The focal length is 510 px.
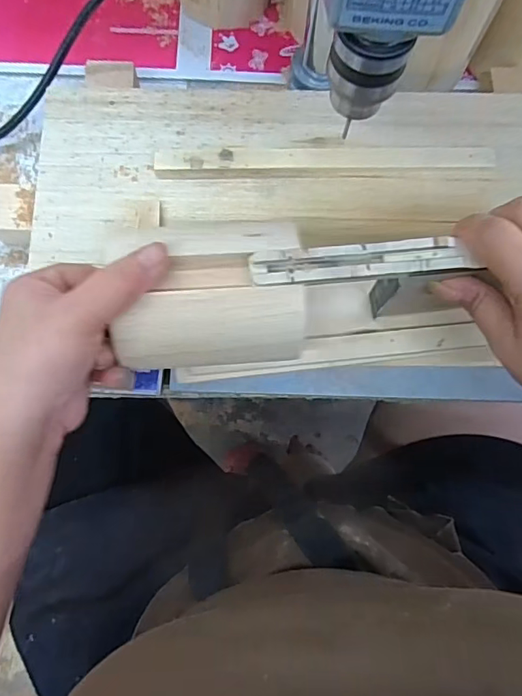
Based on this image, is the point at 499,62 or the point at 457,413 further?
the point at 457,413

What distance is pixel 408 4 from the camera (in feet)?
0.557

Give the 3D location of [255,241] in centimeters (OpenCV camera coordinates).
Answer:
(-0.3, -5.5, 26.4)

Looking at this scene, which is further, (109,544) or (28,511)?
(109,544)

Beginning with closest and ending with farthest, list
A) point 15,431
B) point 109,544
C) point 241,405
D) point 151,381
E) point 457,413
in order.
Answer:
point 15,431
point 151,381
point 109,544
point 457,413
point 241,405

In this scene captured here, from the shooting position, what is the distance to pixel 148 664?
193 millimetres

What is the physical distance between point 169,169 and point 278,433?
0.734m

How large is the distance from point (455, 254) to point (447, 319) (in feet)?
0.225

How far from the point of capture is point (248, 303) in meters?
0.260

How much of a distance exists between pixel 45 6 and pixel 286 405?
0.757m

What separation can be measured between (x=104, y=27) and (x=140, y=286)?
31.4 cm

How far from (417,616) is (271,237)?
18.5 centimetres

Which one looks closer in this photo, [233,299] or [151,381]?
[233,299]

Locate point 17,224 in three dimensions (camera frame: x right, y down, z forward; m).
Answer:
(-0.173, -0.087, 0.359)

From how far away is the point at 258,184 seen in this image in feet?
1.196

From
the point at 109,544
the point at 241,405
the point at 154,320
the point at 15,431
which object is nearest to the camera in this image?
the point at 15,431

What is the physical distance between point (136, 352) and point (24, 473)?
0.257ft

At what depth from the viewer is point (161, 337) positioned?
26.7 cm

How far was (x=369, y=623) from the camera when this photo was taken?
197 millimetres

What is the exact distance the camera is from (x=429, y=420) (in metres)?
0.467

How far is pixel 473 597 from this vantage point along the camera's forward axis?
0.700 ft

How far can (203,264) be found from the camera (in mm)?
259

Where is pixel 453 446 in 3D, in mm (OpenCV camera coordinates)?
(171, 87, 450)
